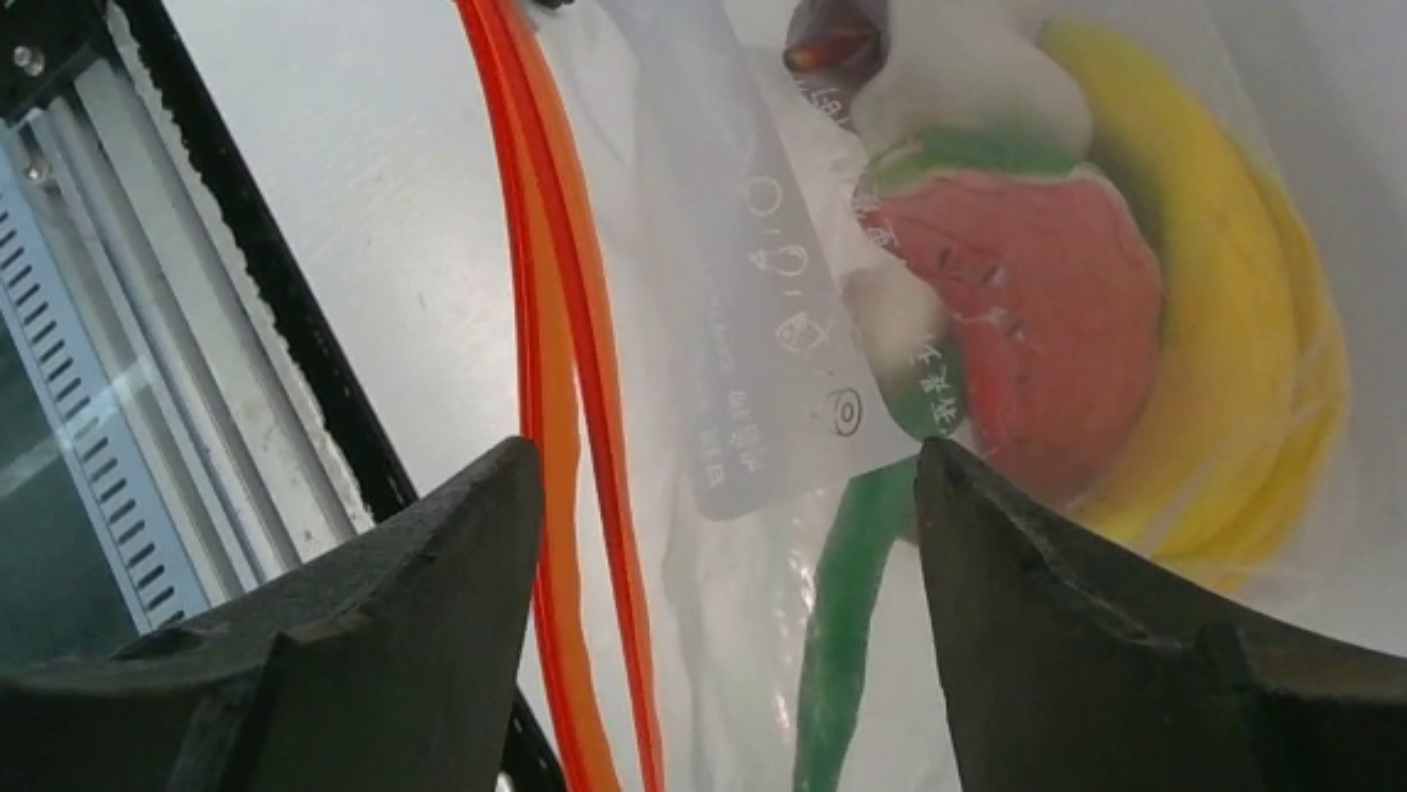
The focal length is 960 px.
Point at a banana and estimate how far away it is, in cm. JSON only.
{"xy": [1212, 432], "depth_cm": 24.7}
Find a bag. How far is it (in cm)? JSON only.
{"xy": [930, 180], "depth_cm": 23.7}
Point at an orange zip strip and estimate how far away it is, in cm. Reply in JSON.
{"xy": [560, 285], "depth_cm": 16.2}
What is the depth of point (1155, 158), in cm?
26.2
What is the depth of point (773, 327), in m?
0.21
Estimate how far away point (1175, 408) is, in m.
0.25
